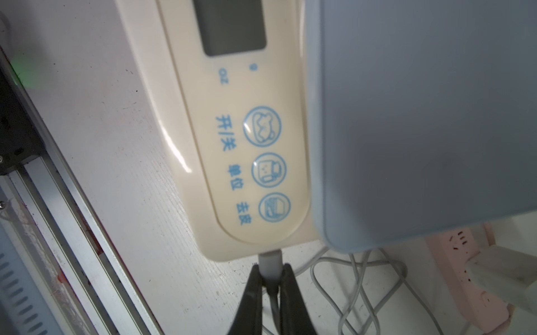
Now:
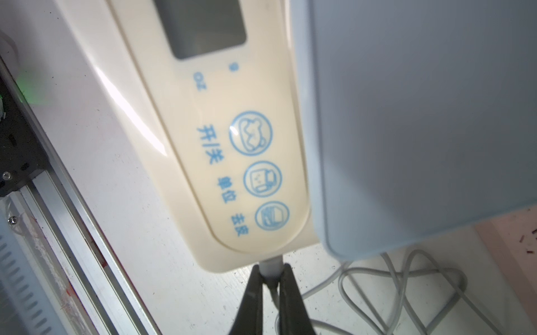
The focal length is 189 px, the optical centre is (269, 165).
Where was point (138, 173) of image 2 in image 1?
[141, 167]
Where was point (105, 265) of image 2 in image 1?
[100, 253]
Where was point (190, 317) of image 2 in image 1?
[184, 302]
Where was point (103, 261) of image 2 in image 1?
[98, 249]
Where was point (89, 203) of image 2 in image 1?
[87, 192]
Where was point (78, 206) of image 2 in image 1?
[74, 194]
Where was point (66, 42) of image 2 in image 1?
[72, 31]
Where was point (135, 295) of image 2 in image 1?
[131, 282]
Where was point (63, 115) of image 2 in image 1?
[64, 103]
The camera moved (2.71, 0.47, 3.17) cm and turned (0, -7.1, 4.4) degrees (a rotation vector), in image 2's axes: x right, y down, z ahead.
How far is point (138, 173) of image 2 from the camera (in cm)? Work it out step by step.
Match in image 1: (141, 167)
Lens distortion: small
Without the rotation = (141, 167) rotated by (0, 7.1, -4.4) degrees = (173, 175)
Disparity in x = 173 - 138 = 35 px
Pixels from centre = 173 - 269 = -96 px
Depth = (focal length * move right - pixels from centre * move ahead) / disparity = (189 * 2.71 - (-96) * 3.17) / 35 = (512.19 - (-304.32)) / 35 = 816.51 / 35 = 23.3 cm
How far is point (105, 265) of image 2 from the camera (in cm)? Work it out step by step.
Match in image 1: (100, 253)
Lens distortion: small, but non-square pixels can throw off triangulation
Depth by eye ~ 22.9 cm
